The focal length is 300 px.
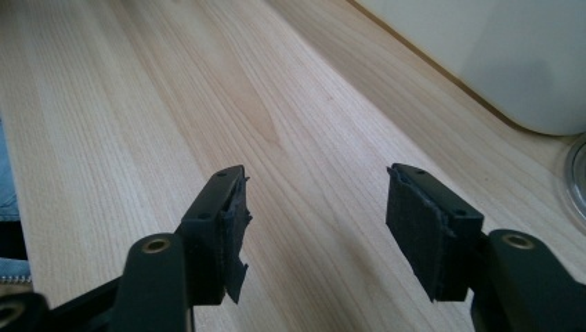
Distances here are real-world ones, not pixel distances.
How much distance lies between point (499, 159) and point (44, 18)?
0.989 feet

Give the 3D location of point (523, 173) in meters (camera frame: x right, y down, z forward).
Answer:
(0.103, 0.004, 0.133)

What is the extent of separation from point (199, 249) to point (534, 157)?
151mm

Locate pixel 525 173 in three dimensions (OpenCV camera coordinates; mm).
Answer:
(104, 4, 133)

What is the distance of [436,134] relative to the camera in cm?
14.6

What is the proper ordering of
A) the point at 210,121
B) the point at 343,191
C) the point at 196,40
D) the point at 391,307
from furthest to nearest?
the point at 196,40, the point at 210,121, the point at 343,191, the point at 391,307

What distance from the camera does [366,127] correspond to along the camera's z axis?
0.150 meters

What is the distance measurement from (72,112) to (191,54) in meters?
0.075

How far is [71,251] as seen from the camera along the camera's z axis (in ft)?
0.432

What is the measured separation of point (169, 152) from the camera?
152 millimetres

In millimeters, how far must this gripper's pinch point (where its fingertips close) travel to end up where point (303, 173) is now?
29

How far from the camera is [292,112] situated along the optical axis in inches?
6.22

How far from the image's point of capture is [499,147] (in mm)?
140

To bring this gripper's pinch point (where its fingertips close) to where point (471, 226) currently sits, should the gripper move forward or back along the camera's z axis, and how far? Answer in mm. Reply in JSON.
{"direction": "back", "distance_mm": 48}

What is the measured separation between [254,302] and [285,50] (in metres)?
0.138

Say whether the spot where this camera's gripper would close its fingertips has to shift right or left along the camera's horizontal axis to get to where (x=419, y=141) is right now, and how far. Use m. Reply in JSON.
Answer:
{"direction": "right", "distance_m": 0.052}

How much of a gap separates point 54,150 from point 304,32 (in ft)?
0.512

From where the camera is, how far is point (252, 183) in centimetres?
14.1

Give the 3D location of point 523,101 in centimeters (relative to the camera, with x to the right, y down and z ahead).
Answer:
(10.1, -2.8, 13.0)

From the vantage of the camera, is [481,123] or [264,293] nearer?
[264,293]

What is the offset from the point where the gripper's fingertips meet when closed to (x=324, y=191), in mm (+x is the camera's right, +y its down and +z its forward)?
(5, 5, 24)

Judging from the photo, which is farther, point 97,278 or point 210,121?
point 210,121

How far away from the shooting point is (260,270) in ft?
0.400

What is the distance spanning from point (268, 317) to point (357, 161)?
77mm

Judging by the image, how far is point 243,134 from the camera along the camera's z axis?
0.504 feet

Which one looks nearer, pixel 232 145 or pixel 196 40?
pixel 232 145

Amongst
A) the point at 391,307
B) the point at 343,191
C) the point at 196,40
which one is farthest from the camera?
the point at 196,40
